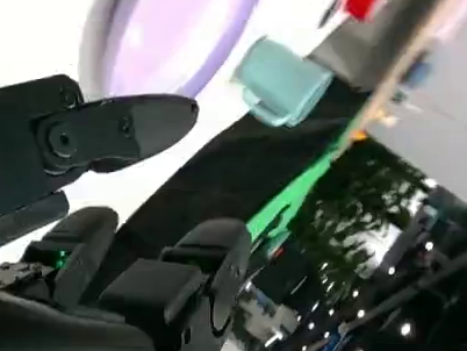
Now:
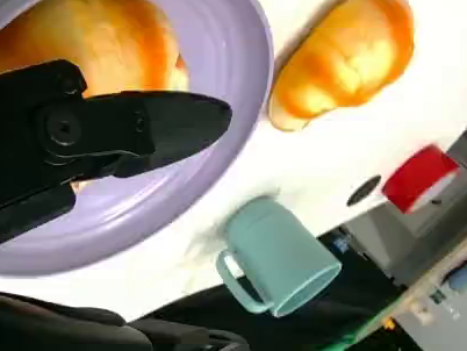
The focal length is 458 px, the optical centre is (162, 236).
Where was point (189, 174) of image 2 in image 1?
[223, 30]
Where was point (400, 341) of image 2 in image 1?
[371, 152]
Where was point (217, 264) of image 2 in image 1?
[243, 96]
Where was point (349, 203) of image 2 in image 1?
[320, 26]
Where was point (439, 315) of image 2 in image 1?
[403, 115]
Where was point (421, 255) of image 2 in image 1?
[379, 63]
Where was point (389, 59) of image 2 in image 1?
out of view
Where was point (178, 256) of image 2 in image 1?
[209, 101]
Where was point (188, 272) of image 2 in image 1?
[215, 114]
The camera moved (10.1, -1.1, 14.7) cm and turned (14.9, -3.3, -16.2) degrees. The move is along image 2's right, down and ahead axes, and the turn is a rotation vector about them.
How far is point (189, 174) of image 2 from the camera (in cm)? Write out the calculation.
Match in image 1: (223, 30)
Lens distortion: small
With the camera's turn undone = (223, 30) rotated by (-14.9, 3.3, 16.2) degrees = (280, 184)
Parallax in x = 280 - 189 = 91 px
Pixels from centre = 280 - 162 = 118 px
Depth = (focal length * move right - pixels from centre * move ahead) / parallax = (458 * 10.1 - 118 * 14.7) / 91 = (4625.8 - 1734.6) / 91 = 2891.2 / 91 = 31.8 cm
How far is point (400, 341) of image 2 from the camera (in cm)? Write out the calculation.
Match in image 1: (371, 152)
Lens distortion: small
With the camera's turn undone = (371, 152) rotated by (-14.9, 3.3, 16.2) degrees = (403, 337)
Parallax in y = 337 - 341 = -4 px, too small to triangulate
Depth by eye ~ 357.5 cm
